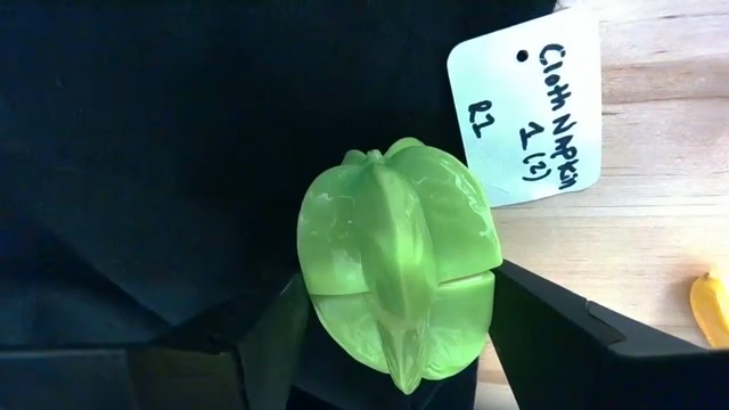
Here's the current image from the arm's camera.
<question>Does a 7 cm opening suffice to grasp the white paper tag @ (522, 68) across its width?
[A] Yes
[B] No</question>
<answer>[A]</answer>
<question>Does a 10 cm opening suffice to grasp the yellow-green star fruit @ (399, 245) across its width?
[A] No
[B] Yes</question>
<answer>[B]</answer>
